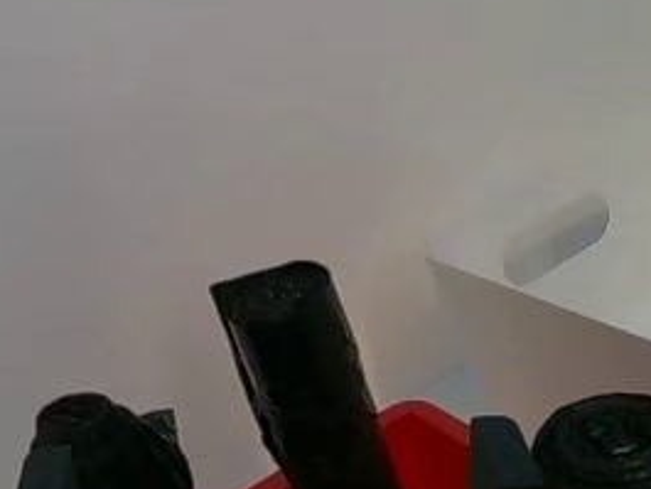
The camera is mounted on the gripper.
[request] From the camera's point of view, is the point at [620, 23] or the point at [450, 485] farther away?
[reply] the point at [620, 23]
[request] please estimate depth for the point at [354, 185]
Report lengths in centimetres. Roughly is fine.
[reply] 54 centimetres
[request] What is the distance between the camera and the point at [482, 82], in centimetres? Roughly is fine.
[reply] 57 centimetres
